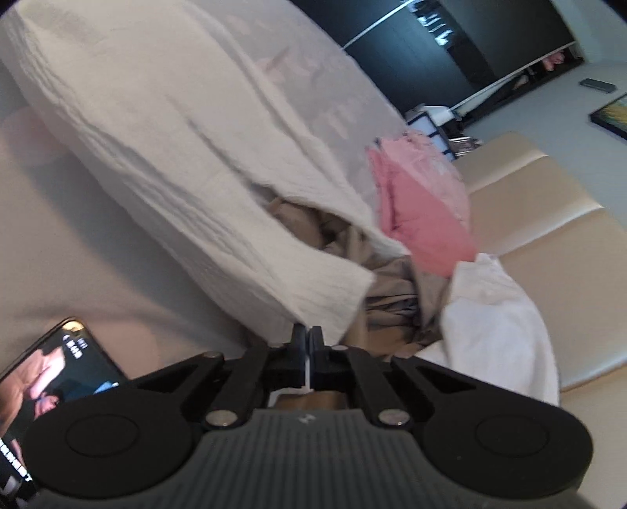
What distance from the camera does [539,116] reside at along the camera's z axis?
4.206 ft

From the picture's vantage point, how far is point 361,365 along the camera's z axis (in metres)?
0.09

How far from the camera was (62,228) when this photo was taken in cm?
14.1

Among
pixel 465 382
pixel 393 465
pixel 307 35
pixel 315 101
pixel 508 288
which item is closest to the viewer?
pixel 393 465

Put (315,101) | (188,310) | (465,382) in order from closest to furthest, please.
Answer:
1. (465,382)
2. (188,310)
3. (315,101)

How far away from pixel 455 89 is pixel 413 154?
172.3 centimetres

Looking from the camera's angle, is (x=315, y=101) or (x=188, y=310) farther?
(x=315, y=101)

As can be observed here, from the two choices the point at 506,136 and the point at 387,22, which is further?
the point at 387,22

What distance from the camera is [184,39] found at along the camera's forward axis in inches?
12.40

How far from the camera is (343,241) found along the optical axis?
0.29m

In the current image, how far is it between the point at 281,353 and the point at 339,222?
0.699 ft

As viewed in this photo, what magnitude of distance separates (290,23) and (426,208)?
84.1 centimetres

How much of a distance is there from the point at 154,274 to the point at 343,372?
0.15 metres

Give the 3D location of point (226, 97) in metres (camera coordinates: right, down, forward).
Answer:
(-0.109, -0.218, 0.330)

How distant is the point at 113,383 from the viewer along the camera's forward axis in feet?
0.43

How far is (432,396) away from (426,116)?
5.704ft

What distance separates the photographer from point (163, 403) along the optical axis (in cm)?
5.7

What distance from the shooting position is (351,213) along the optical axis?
288mm

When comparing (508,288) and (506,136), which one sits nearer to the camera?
(508,288)

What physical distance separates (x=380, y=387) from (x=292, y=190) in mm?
262

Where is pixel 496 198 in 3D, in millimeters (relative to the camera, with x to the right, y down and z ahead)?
(725, -254, 950)

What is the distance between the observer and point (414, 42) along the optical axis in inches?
67.08

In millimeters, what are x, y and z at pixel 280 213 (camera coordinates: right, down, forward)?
(-28, -50, 286)
